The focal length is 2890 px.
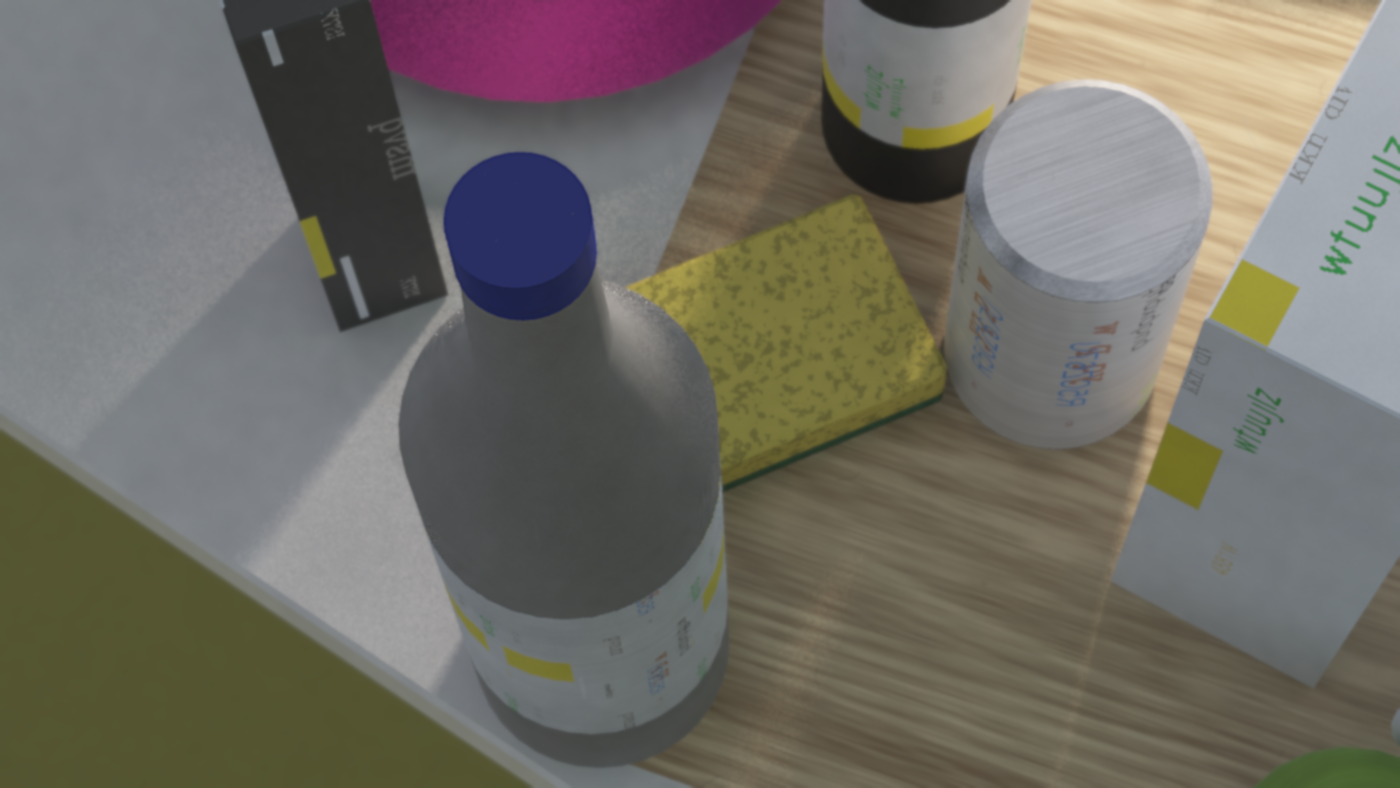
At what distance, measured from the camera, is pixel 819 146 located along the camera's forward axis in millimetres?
916

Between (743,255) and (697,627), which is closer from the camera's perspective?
(697,627)

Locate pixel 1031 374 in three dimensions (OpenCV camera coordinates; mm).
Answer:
(94, -6, 822)

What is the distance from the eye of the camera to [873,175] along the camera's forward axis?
89.7cm

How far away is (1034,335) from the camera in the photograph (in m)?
0.796

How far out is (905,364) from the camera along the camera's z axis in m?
0.862

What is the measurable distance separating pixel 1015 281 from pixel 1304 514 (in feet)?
0.324

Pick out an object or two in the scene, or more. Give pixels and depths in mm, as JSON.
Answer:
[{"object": "sponge", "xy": [802, 337], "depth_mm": 866}]

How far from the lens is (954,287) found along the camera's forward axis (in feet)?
2.741

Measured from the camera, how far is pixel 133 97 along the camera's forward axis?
929 mm

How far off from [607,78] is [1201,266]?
19.5 cm

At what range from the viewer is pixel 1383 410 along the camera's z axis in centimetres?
66.4

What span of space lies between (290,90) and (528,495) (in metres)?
0.157

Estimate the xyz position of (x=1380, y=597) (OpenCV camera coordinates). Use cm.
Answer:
(20.2, 6.0, 85.8)

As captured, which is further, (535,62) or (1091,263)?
(535,62)

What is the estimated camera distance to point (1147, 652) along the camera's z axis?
0.853m

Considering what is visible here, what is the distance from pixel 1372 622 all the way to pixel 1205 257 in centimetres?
12.6

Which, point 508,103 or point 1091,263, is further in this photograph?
point 508,103
